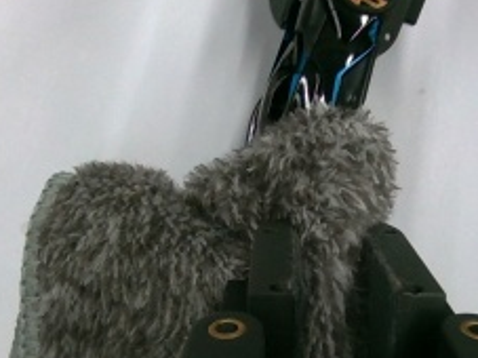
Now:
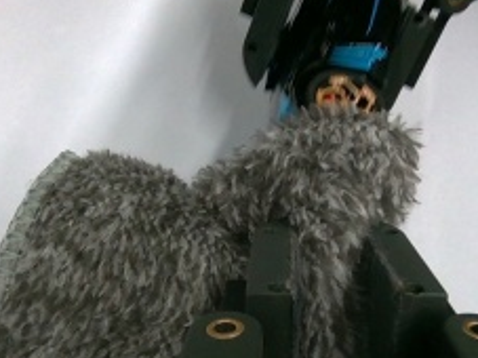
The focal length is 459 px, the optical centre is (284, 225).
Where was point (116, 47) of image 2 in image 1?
[131, 63]
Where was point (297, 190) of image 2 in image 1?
moved
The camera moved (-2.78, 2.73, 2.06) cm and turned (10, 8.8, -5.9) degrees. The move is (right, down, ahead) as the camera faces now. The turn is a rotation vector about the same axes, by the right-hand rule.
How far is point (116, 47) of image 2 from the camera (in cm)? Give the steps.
Same point in image 1: (131, 63)
Lens distortion: small
Corrected for the turn = (131, 63) rotated by (-10, -8.8, 5.9) degrees = (72, 123)
Parallax in y = 123 - 47 = 76 px
Pixels from centre = 123 - 225 = -102 px
Depth = (focal length × move down - pixels from centre × move ahead) / parallax = (459 × 2.73 - (-102) × 2.06) / 76 = (1253.07 - (-210.12)) / 76 = 1463.19 / 76 = 19.3 cm
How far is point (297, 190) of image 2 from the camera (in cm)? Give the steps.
Same point in image 1: it moved, so can't triangulate
Depth by eye ≈ 9.6 cm
